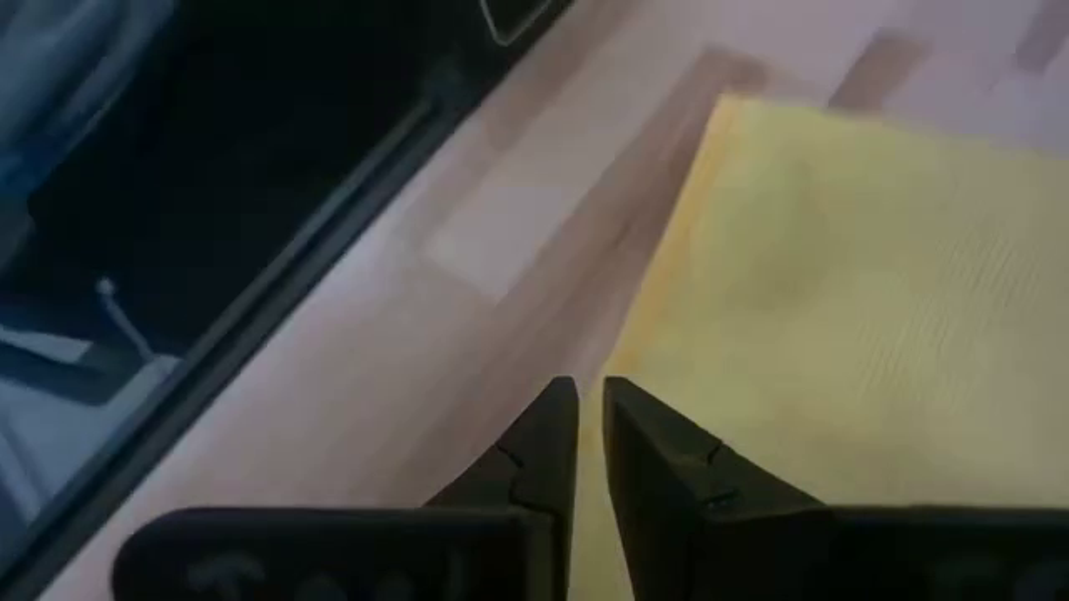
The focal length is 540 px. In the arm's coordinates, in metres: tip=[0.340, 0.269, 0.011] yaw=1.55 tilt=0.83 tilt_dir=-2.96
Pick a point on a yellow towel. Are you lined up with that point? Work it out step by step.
Yellow towel: pixel (847, 326)
Where the gripper would land if it went straight down: (600, 422)
Error right in the picture ≈ 0.058 m
Error up in the picture ≈ 0.018 m
Picture right, in the arm's axes = (cos(yaw), sin(yaw)) = (cos(1.55), sin(1.55)) = (0.021, 1.000)
Picture up, in the arm's axes = (-sin(yaw), cos(yaw)) = (-1.000, 0.021)
Move = error right × picture right + error up × picture up = 0.058 × (0.021, 1.000) + 0.018 × (-1.000, 0.021) = (-0.017, 0.058) m
Target = tip + move = (0.340, 0.269) + (-0.017, 0.058) = (0.323, 0.327) m
Length of the move = √((-0.017)² + 0.058²) = 0.060 m
Lined up (within 0.02 m)? 0.060 ≥ 0.02, so no
